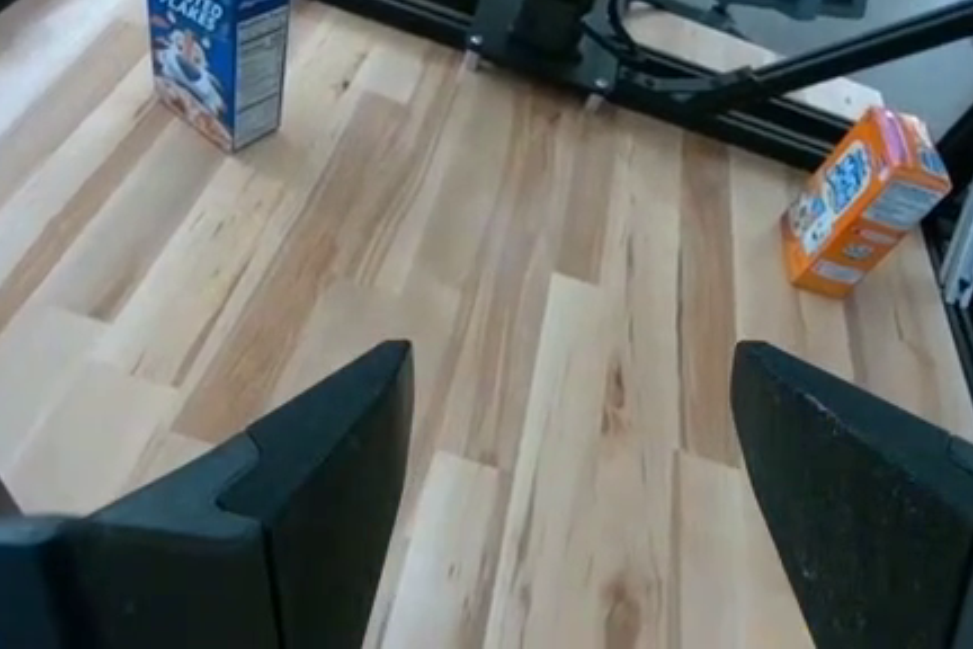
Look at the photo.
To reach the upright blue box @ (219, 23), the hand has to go left.
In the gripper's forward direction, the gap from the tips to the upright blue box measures 12.8 in.
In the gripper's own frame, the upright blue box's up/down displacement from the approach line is 1.4 in up.
